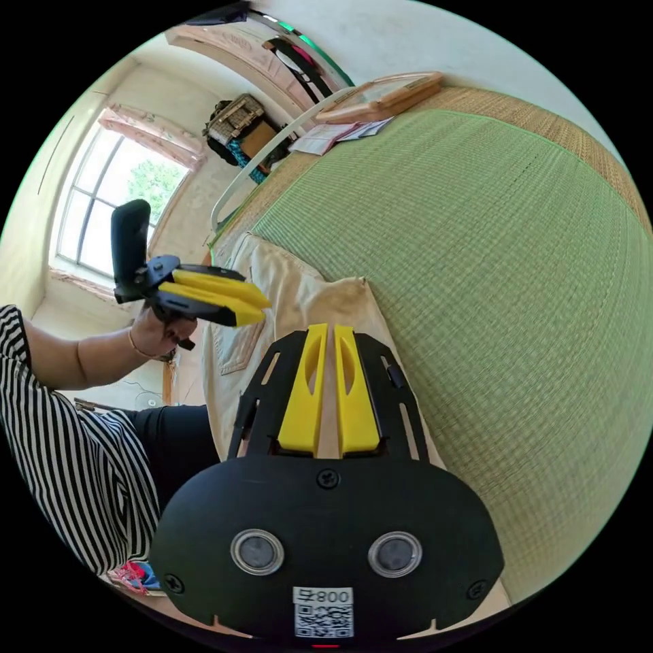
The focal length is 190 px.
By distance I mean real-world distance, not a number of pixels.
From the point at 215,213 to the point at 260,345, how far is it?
2.270ft

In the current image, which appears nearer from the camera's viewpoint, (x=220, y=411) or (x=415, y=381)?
(x=415, y=381)

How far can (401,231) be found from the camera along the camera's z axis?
0.20m

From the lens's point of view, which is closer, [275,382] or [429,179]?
[275,382]

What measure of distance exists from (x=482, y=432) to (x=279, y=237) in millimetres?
431

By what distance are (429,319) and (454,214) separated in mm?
136

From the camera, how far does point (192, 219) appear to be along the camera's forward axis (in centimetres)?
192.0

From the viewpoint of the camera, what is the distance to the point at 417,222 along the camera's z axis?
7.64 inches

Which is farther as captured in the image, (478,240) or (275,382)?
(478,240)

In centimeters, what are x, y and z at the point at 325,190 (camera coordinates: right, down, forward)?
(-0.2, -28.3, 32.0)

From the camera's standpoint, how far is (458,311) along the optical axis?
0.495 ft

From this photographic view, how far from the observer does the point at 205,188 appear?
169.6cm

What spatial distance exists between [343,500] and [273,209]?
1.764 ft

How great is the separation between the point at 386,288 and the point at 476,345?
0.11 m

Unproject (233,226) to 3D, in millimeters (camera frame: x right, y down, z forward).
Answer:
(-330, -373, 568)

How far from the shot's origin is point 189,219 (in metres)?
1.90

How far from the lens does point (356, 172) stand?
285 mm

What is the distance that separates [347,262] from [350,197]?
0.455ft

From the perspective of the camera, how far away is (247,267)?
1.026 feet

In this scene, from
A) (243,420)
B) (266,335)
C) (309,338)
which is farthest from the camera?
(266,335)

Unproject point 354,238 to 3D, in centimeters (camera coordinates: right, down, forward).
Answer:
(3.9, -12.8, 24.3)

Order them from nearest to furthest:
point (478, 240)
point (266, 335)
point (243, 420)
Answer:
1. point (243, 420)
2. point (478, 240)
3. point (266, 335)

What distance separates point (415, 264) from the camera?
18.6 cm
